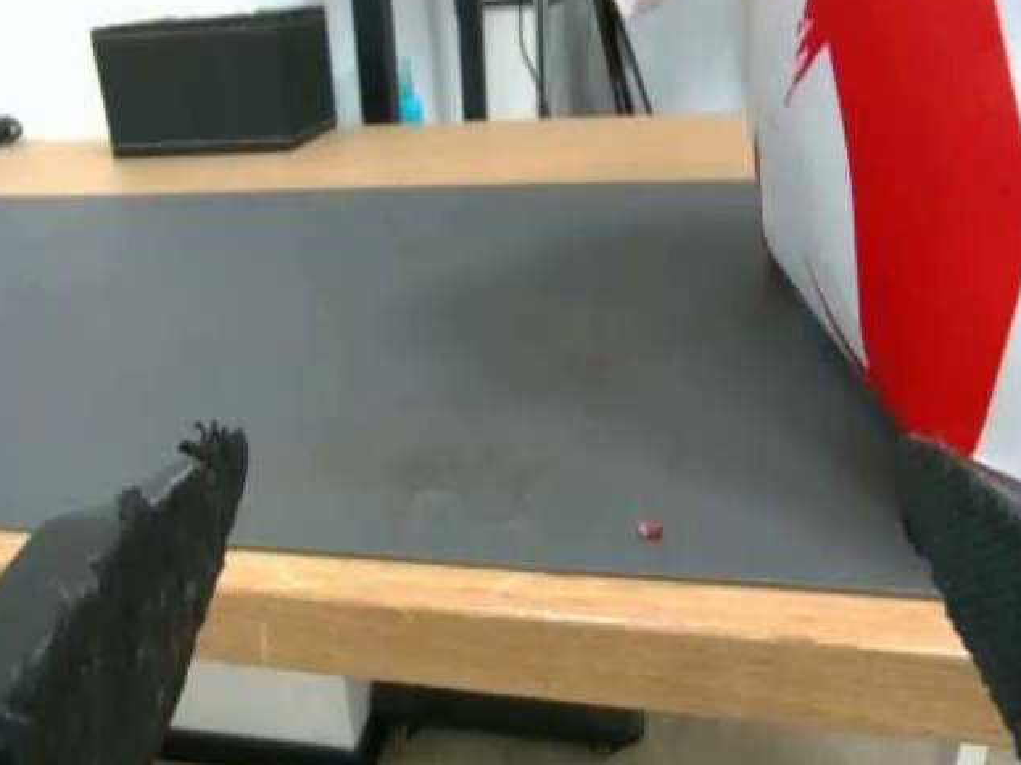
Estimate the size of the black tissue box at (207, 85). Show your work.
Real span ≈ 22.9 cm
Endpoints: (103, 95), (331, 74)
Span in the image = √((331 − 103)² + (95 − 74)²) = 229 px
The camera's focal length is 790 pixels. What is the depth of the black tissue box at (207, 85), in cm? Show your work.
Distance = focal length × real span / span in the image = 790 × 22.9 / 229 = 79.0 cm
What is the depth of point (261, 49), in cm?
75.3
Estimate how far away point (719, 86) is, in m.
2.941
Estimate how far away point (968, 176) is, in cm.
20.7
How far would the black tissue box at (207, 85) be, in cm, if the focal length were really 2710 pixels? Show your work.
Distance = focal length × real span / span in the image = 2710 × 22.9 / 229 = 271.0 cm
